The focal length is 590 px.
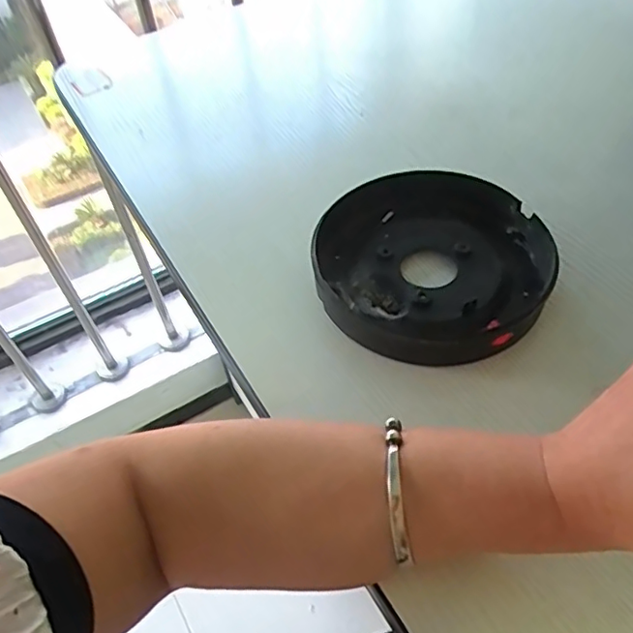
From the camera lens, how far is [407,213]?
429 millimetres

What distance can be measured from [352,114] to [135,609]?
2.857 feet

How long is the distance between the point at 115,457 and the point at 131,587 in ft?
0.21

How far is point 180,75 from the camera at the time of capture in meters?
0.74

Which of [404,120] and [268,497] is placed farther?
[404,120]

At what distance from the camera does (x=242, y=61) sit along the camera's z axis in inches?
32.49

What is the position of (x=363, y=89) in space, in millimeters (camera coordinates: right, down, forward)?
(80, -385, 999)

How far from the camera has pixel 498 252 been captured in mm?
395

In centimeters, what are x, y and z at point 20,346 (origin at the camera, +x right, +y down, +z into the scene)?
(-56.2, 5.6, 112.0)

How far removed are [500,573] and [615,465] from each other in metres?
0.09

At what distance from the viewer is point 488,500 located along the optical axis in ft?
0.79

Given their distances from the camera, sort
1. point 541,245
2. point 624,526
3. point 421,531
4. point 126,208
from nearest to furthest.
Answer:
point 624,526 < point 421,531 < point 541,245 < point 126,208

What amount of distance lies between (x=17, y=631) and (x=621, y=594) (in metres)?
0.25

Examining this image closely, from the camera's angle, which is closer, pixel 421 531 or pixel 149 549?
pixel 421 531

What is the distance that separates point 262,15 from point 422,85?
32.6 centimetres

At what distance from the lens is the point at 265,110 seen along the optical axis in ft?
2.84

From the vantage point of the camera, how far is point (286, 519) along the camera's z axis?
0.841 ft

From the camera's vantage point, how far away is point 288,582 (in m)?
0.27

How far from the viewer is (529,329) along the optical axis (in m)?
0.37

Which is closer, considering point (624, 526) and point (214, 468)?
point (624, 526)

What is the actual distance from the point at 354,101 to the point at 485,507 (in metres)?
0.87

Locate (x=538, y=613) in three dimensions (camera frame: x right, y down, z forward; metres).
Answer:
(0.100, 0.133, 0.265)

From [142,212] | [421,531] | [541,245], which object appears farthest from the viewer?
[142,212]
